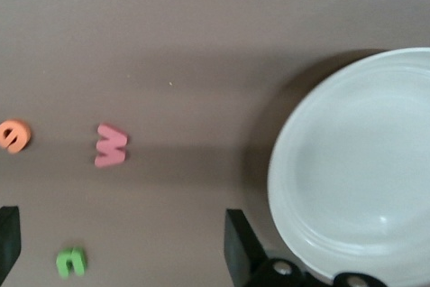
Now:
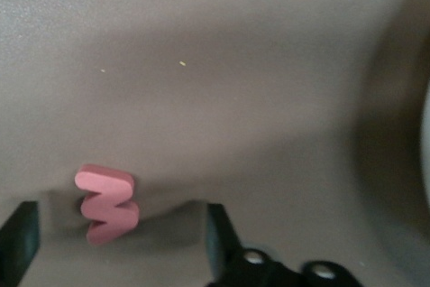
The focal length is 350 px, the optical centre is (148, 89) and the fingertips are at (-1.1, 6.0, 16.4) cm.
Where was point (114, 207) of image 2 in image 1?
[114, 148]
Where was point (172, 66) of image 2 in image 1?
[165, 83]
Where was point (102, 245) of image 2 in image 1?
[101, 168]
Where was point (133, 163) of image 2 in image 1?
[130, 128]
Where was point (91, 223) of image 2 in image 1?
[98, 154]
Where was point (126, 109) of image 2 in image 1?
[135, 99]
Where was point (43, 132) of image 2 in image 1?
[86, 98]
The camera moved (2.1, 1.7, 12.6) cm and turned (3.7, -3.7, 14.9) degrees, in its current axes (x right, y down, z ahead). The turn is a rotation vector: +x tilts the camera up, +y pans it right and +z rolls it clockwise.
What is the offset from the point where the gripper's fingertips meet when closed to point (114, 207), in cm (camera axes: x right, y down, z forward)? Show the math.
Same point in image 1: (114, 148)
Lens distortion: small
Without the rotation = (114, 148) rotated by (-3.7, 3.7, -14.9) degrees = (156, 175)
Parallax in x = 156 - 114 = 42 px
Pixels from centre = 156 - 148 = 8 px
Depth = (focal length · move right - pixels from centre · move ahead) / parallax = (350 · 2.1 - 8 · 12.6) / 42 = (735 - 100.8) / 42 = 634.2 / 42 = 15.1 cm
Right of the camera = (x - centre x) · depth / focal length = (114 - 148) · 15.1 / 350 = -1.5 cm
Down from the camera = (y - centre y) · depth / focal length = (207 - 89) · 15.1 / 350 = 5.1 cm
From the fingertips = (right, down, depth) - fingertips = (-1.5, 5.1, 15.1) - (-1.1, 6.0, 16.4) = (-0.4, -0.9, -1.3) cm
Would the fingertips close on that exact spot? maybe
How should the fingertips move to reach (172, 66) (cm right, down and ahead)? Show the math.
Same point in image 1: (165, 83)
Lens distortion: small
Without the rotation = (165, 83) rotated by (-3.7, 3.7, -14.9) degrees = (188, 98)
Parallax in y = 98 - 66 = 32 px
Pixels from centre = 98 - 89 = 9 px
Depth = (focal length · move down - pixels from centre · move ahead) / parallax = (350 · 1.7 - 9 · 12.6) / 32 = (595 - 113.4) / 32 = 481.6 / 32 = 15.1 cm
Right of the camera = (x - centre x) · depth / focal length = (172 - 148) · 15.1 / 350 = 1.0 cm
Down from the camera = (y - centre y) · depth / focal length = (66 - 89) · 15.1 / 350 = -1.0 cm
From the fingertips = (right, down, depth) - fingertips = (1.0, -1.0, 15.1) - (-1.1, 6.0, 16.4) = (2.1, -7.0, -1.3) cm
Would the fingertips close on that exact spot? no
